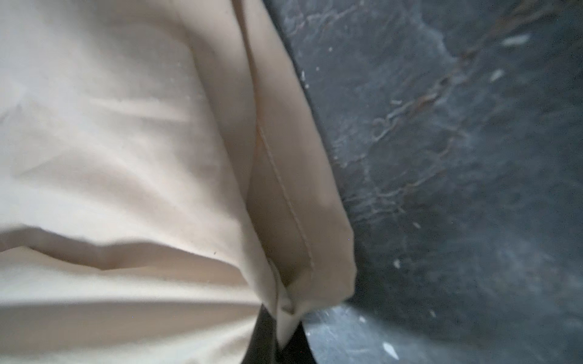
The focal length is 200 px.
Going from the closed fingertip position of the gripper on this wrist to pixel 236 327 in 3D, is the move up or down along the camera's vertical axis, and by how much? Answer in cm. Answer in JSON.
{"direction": "down", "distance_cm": 1.8}

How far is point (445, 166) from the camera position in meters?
0.06

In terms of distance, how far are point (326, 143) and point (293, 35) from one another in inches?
1.52

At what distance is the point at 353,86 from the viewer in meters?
0.07

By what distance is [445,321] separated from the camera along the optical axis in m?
0.07

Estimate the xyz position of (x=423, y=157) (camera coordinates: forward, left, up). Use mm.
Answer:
(64, -45, 7)

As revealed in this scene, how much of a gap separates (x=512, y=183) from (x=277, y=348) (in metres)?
0.08

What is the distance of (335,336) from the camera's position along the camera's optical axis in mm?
97

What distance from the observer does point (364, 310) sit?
0.283 ft

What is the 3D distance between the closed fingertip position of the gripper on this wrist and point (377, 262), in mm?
47

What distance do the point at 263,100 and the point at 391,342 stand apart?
0.347ft

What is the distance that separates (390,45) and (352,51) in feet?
0.04

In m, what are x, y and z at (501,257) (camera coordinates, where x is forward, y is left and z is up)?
(0.060, -0.065, -0.021)

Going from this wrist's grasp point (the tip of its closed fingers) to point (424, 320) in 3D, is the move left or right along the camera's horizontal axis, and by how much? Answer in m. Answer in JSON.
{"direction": "right", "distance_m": 0.054}

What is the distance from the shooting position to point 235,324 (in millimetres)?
102

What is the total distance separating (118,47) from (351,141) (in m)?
0.08

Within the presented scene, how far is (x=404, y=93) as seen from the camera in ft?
0.21

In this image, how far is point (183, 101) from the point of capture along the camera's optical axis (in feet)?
0.24

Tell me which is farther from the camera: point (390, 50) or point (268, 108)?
point (268, 108)

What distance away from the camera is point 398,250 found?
2.92 inches

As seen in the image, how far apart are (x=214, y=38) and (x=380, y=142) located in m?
0.07

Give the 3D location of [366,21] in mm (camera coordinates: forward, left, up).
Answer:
(64, -27, 47)

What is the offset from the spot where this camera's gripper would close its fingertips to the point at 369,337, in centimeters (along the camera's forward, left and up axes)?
(-0.7, -4.0, -1.2)
